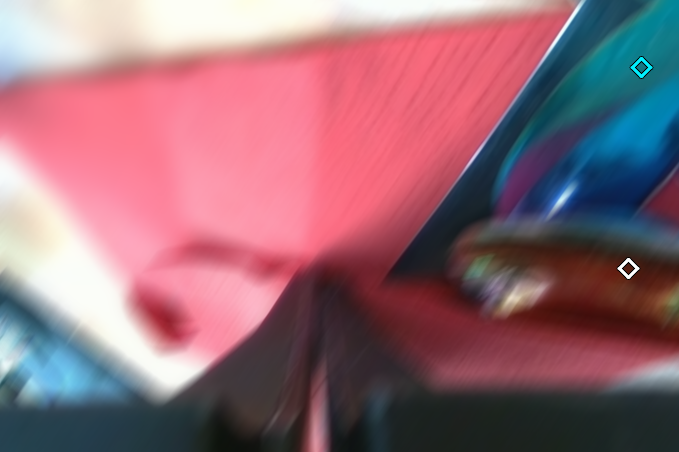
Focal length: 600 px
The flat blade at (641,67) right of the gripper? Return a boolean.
true
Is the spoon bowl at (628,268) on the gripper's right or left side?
right
